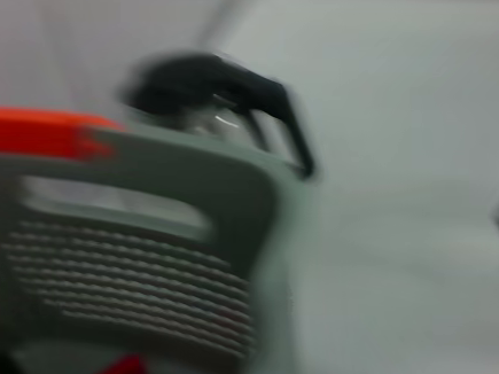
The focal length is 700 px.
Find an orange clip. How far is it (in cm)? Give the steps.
Location: (9, 132)
Endpoints: (16, 153), (17, 108)
Span in pixels = sqrt((17 - 16)^2 + (153 - 108)^2) = 45 px
Actual span ≈ 2.4 cm
Distance = focal length * actual span / span in pixels = 700 * 2.4 / 45 = 37.3 cm
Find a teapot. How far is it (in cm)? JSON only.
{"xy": [218, 93], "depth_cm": 50.1}
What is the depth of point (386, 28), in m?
0.75
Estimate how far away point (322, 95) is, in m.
0.67
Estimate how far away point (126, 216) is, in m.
0.39
